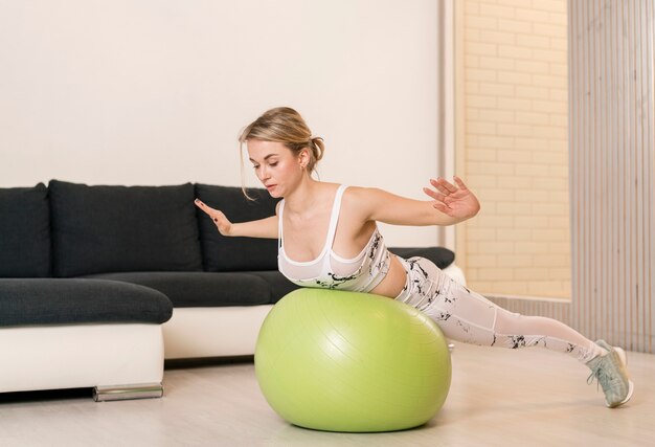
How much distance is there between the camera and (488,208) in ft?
21.3

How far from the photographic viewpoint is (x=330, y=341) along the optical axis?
265 centimetres

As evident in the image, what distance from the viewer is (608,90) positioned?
520cm

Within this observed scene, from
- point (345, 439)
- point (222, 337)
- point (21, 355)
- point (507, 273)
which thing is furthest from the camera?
point (507, 273)

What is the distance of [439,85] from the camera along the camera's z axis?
6.74 m

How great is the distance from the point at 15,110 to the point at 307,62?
2.03 m

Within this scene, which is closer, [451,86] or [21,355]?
[21,355]

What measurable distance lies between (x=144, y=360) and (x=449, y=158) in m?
3.70

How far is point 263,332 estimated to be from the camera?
286cm

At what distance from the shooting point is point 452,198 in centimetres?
271

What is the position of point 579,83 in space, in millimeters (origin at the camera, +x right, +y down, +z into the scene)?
(1558, -868, 5391)

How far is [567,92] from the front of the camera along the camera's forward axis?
5.73 m

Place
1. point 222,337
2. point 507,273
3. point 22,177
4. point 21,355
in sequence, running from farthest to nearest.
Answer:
1. point 507,273
2. point 22,177
3. point 222,337
4. point 21,355

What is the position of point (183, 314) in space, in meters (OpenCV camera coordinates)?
(-0.70, 0.44, 4.25)

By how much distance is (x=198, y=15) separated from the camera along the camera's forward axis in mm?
5746

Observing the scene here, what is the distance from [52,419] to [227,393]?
2.56ft

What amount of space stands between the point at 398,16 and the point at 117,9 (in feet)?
7.17

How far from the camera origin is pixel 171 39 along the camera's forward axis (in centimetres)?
564

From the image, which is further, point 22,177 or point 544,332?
point 22,177

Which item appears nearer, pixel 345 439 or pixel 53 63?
pixel 345 439

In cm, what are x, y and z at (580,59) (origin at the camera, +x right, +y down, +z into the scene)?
(156, -102, 539)

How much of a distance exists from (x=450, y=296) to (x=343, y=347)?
0.56 m

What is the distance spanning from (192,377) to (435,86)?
3522mm
